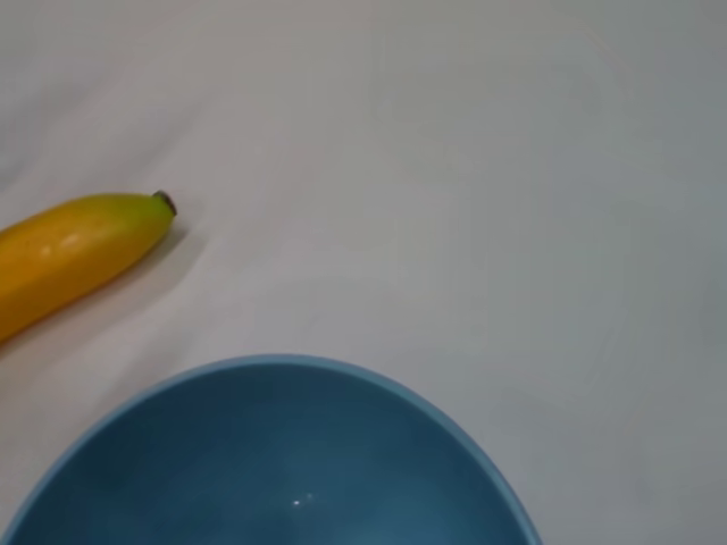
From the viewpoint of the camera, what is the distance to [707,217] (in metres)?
0.287

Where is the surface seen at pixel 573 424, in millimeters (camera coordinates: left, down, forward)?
(-75, 56, 256)

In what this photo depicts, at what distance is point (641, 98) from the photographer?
0.322m

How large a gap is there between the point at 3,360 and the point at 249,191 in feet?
0.443

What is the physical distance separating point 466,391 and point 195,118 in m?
0.208

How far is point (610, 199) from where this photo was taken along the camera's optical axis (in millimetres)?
299

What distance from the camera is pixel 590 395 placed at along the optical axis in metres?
0.260

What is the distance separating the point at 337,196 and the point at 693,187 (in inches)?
6.14

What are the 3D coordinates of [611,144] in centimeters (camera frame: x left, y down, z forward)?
(-10.8, -5.8, 31.3)

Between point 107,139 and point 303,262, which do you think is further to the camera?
point 107,139

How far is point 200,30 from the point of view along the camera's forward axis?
402 mm

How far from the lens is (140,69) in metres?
0.394

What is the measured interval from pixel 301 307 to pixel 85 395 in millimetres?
100

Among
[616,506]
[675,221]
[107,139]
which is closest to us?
[616,506]

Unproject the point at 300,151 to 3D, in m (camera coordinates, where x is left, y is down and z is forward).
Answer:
(0.035, -0.061, 0.344)

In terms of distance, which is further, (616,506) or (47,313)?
(47,313)

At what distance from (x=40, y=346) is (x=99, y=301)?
1.26 inches

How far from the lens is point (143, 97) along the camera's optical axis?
384 mm

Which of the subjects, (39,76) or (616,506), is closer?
(616,506)

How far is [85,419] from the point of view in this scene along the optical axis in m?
0.293

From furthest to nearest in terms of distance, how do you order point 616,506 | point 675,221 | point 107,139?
point 107,139
point 675,221
point 616,506

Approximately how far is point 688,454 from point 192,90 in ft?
0.979

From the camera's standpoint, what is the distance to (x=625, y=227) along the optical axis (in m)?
0.292
